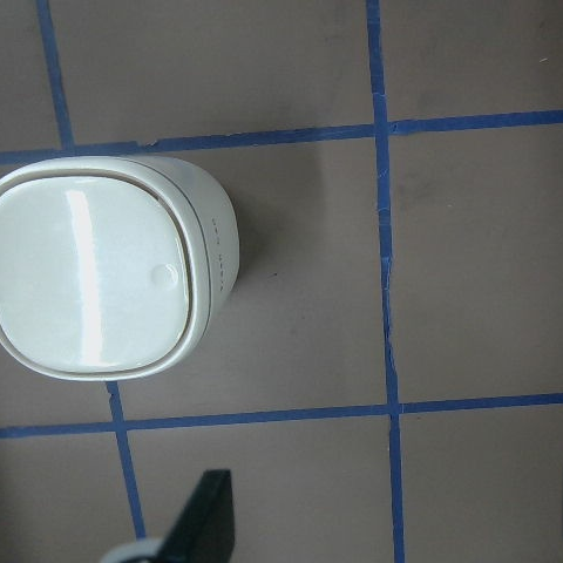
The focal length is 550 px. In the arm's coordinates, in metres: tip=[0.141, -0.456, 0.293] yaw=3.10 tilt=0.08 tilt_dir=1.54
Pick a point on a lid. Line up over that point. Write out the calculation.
Lid: at (85, 258)
Where the gripper would land: (369, 284)
Error right in the picture ~ -0.158 m
Error up in the picture ~ 0.047 m
Picture right, in the arm's axes = (cos(yaw), sin(yaw)) = (cos(3.10), sin(3.10)) = (-0.999, 0.042)
Picture up, in the arm's axes = (-sin(yaw), cos(yaw)) = (-0.042, -0.999)
Move = error right * picture right + error up * picture up = -0.158 * (-0.999, 0.042) + 0.047 * (-0.042, -0.999) = (0.156, -0.054) m
Goal = tip + move = (0.141, -0.456) + (0.156, -0.054) = (0.297, -0.510) m
Distance to move = sqrt(0.156**2 + (-0.054)**2) = 0.165 m
Lined up already (within 0.02 m)? 0.165 >= 0.02, so no
